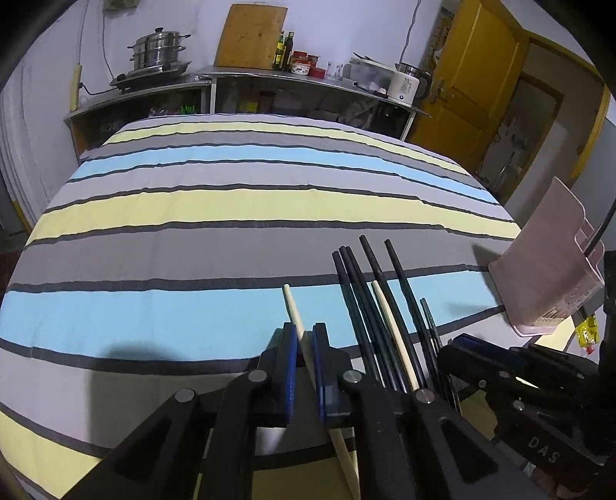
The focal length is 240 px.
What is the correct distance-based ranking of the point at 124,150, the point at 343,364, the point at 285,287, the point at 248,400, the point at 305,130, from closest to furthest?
the point at 248,400
the point at 343,364
the point at 285,287
the point at 124,150
the point at 305,130

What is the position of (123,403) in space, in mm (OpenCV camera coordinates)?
(-93, 69, 79)

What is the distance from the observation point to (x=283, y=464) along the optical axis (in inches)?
3.26

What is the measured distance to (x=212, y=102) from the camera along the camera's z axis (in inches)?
30.14

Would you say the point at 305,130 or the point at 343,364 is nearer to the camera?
the point at 343,364

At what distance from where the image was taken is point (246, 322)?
0.126 m

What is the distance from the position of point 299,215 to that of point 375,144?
275 millimetres

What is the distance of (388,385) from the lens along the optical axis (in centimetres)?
11.8

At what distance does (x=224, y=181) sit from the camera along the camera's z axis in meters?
0.200

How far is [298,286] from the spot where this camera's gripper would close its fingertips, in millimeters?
29

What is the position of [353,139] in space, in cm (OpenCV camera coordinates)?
(8.0, -21.4, 34.5)

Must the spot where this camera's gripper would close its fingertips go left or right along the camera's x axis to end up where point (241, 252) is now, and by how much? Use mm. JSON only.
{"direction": "left", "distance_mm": 42}

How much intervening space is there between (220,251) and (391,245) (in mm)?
136

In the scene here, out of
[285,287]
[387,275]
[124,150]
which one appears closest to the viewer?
[285,287]

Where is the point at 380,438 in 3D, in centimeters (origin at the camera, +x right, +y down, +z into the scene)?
(2.1, 4.7, 5.0)

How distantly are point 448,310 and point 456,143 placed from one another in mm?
1751

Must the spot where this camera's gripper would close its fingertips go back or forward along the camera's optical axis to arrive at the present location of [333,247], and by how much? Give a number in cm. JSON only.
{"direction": "forward", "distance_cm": 4.4}

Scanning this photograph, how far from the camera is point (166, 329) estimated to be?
0.363 ft

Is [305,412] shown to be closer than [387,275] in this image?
Yes

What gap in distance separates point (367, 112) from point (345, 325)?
1510mm

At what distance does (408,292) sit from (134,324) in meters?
0.182

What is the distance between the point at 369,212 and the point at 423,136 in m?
1.435

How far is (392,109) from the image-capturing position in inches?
48.13

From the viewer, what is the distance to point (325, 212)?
0.198m

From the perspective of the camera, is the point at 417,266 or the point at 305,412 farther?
the point at 417,266

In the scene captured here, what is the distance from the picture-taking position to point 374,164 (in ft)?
0.954

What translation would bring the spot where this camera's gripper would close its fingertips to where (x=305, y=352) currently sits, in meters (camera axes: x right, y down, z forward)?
(0.001, 0.009, -0.012)
